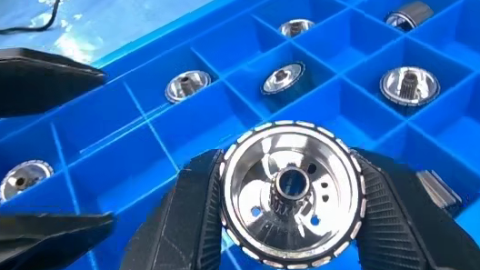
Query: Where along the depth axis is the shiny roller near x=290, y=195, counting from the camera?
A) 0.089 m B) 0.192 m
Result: A
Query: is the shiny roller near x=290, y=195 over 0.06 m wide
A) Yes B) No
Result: B
